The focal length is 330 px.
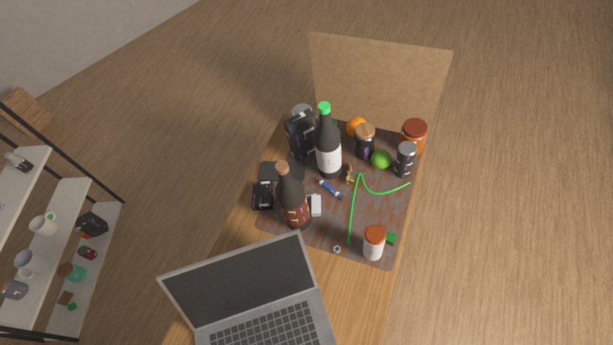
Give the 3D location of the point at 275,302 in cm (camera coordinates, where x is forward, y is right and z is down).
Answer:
(88.2, -8.2, 34.3)

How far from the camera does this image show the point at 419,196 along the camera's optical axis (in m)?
1.959

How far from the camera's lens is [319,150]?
0.958 metres

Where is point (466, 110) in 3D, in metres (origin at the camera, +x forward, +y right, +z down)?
(2.255, 1.080, -0.417)

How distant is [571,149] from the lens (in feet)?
6.603

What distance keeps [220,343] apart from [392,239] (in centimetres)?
52.2

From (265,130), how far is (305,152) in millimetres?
1299

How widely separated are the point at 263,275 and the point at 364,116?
1008mm

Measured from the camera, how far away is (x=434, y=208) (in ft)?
6.267

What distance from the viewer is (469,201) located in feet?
6.262

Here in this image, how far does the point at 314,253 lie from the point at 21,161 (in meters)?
1.440

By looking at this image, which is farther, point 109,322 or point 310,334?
point 109,322

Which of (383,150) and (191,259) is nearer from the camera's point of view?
(383,150)

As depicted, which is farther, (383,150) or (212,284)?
(383,150)

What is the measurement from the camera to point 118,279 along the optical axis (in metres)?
1.893

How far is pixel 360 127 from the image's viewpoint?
3.331ft

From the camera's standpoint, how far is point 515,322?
156.7cm
